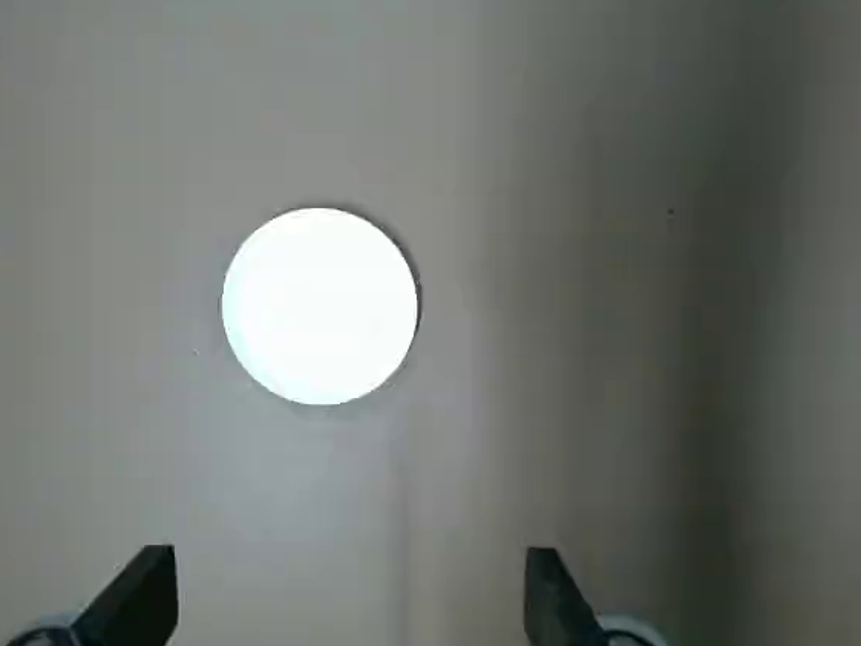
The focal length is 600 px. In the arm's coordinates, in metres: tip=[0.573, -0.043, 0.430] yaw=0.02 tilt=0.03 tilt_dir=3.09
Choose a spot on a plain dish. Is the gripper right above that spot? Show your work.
Plain dish: at (320, 303)
Where the gripper would land: (396, 362)
Offset right in the image ≈ -0.073 m
Offset up in the image ≈ 0.055 m
Image right, in the arm's axes = (cos(yaw), sin(yaw)) = (cos(0.02), sin(0.02)) = (1.000, 0.020)
Image up, in the arm's axes = (-sin(yaw), cos(yaw)) = (-0.020, 1.000)
Move = offset right × image right + offset up × image up = -0.073 × (1.000, 0.020) + 0.055 × (-0.020, 1.000) = (-0.074, 0.054) m
New position = tip + move = (0.573, -0.043) + (-0.074, 0.054) = (0.499, 0.011) m
Distance to move = √((-0.074)² + 0.054²) = 0.092 m
Lined up (within 0.02 m)? 0.092 ≥ 0.02, so no
